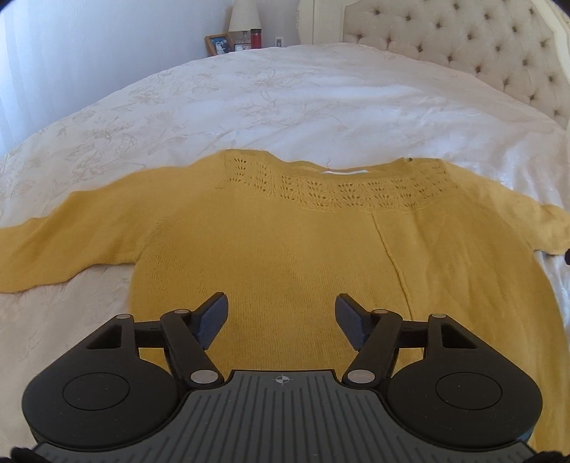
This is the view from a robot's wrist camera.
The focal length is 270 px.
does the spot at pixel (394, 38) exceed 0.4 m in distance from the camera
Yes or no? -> Yes.
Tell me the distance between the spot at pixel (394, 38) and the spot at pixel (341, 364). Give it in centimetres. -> Close to 145.0 cm.
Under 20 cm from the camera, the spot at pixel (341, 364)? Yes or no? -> Yes.
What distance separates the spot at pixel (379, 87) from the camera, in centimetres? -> Approximately 53.1 cm.
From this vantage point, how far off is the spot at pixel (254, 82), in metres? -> It's roughly 0.522 m from the lens.
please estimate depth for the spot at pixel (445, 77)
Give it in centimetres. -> Somewhere near 71.4 cm.
